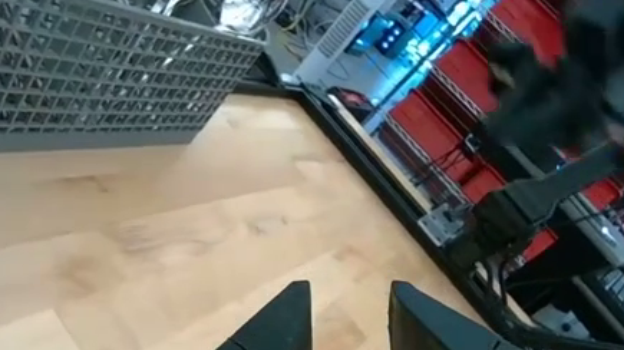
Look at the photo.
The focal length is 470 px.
Prompt: How much more forward travel do the fingers need to be level with the silverware at pixel (254, 3), in centimetres? Round it.
Response: Approx. 30 cm.

Prompt: Estimate how far the silverware at pixel (254, 3) sits to the left or right of the gripper tips. (Unit: centimetres) Round it.
Response: 5 cm left.

Prompt: need the TCP aimed at the silverware at pixel (254, 3), camera frame up or down?
Response: Up.

